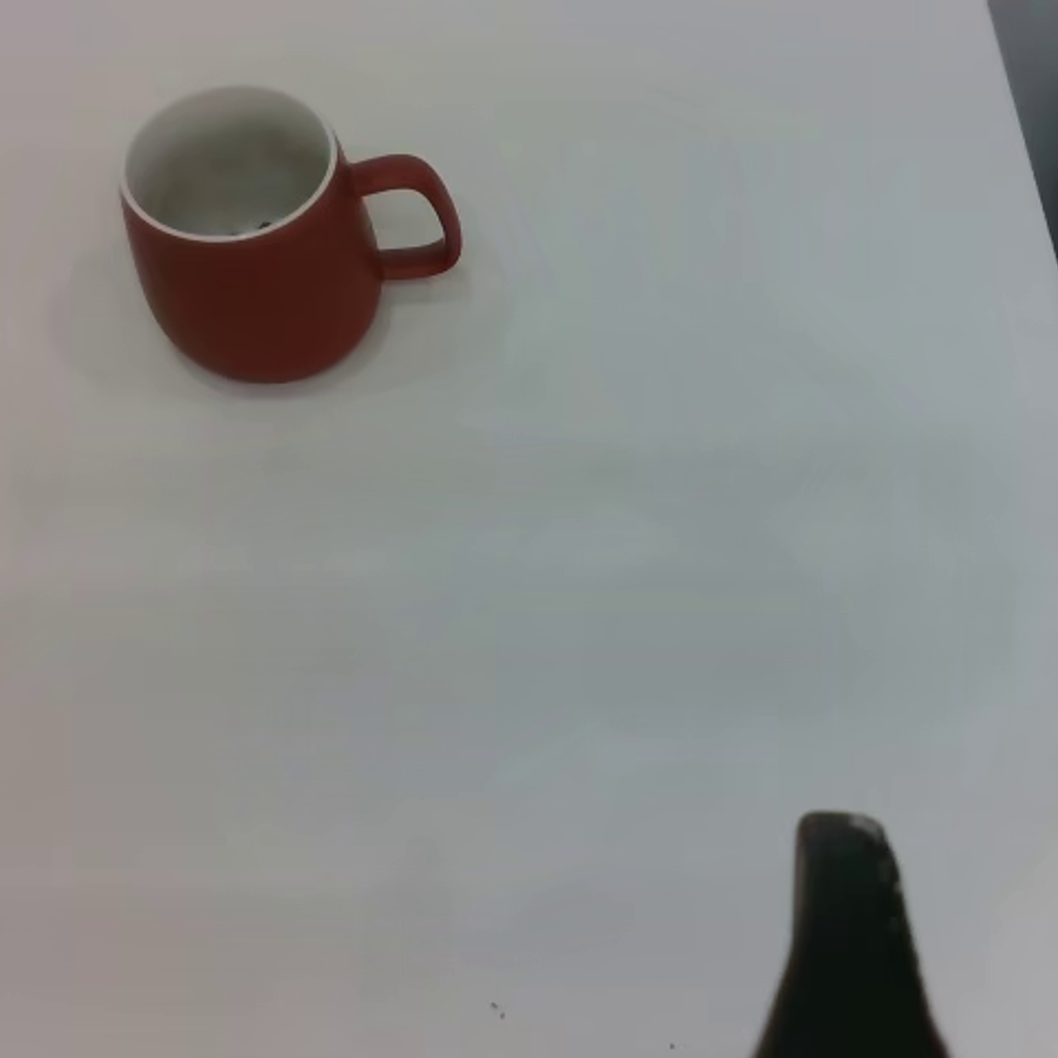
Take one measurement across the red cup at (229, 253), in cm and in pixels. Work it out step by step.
True size: about 10.4 cm
Edge pixels: (155, 317), (344, 156)
Size in pixels = sqrt((344 - 155)^2 + (317 - 156)^2) = 248 px
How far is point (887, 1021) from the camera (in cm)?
9.1
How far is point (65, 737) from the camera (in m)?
0.486
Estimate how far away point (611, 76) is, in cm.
65.3
